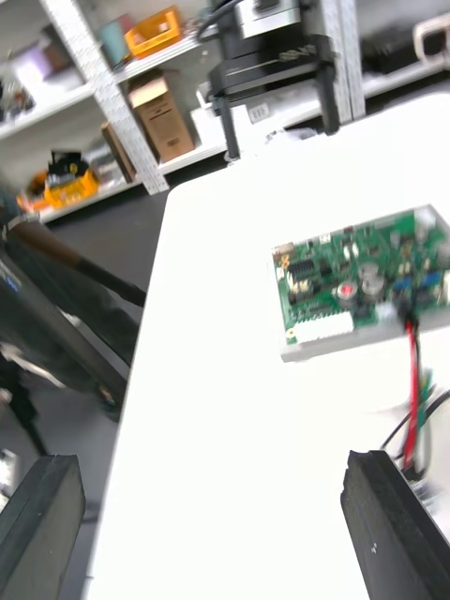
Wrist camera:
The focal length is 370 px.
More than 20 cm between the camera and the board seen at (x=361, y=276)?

Yep.

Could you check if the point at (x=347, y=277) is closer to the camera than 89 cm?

Yep.

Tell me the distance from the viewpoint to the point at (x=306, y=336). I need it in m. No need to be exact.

It's roughly 0.34 m from the lens.

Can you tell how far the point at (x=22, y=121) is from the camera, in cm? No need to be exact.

It's about 222 cm away.

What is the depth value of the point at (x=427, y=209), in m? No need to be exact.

0.41 m, roughly.

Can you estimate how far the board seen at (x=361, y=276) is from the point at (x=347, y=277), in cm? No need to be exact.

I'd say 2 cm.

